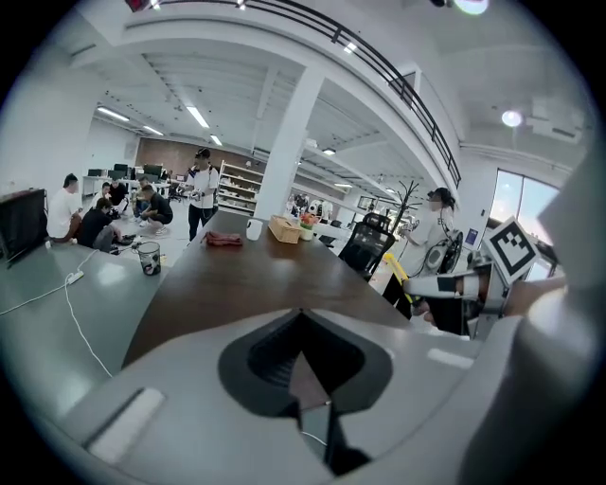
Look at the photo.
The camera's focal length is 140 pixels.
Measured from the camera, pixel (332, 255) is 0.855 m away.
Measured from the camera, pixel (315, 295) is 0.436 m away.
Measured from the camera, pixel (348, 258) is 1.471 m away.
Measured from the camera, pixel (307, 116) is 1.010 m away.
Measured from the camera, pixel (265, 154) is 4.285 m away.
